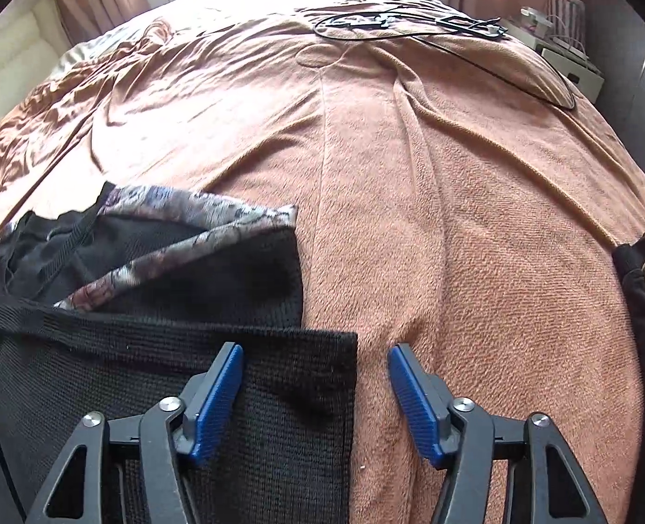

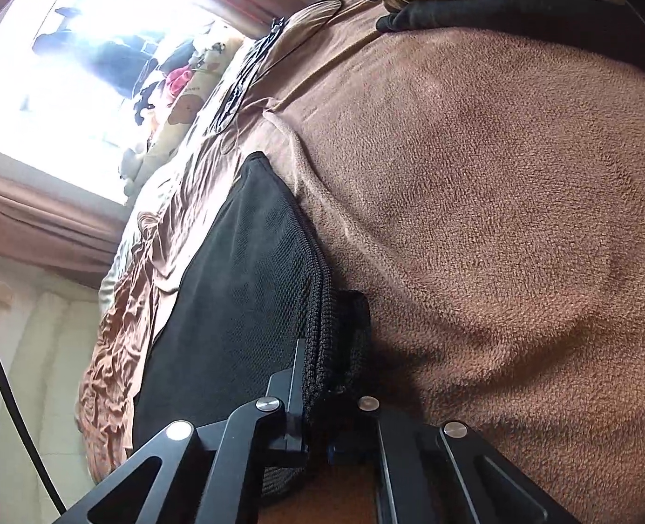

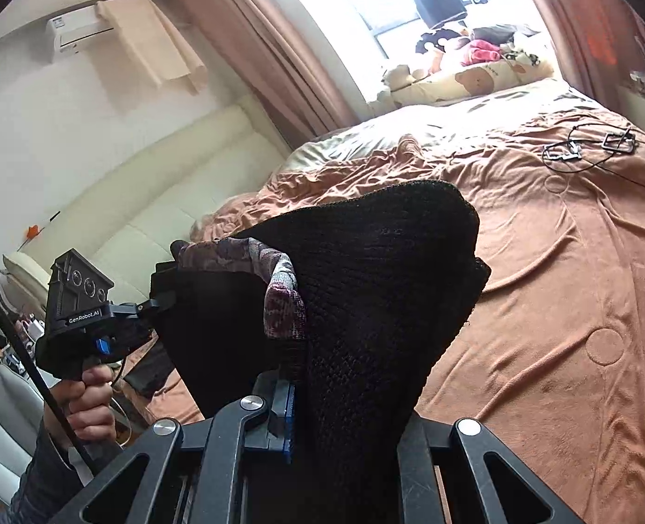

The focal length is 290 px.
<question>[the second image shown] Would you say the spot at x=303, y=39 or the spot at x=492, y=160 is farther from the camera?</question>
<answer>the spot at x=303, y=39</answer>
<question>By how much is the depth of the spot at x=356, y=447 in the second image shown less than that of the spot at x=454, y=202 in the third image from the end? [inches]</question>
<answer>4.2 inches</answer>
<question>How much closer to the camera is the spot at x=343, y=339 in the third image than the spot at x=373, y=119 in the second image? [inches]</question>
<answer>4.3 inches</answer>
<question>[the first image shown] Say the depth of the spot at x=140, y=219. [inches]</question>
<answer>approximately 7.2 inches</answer>
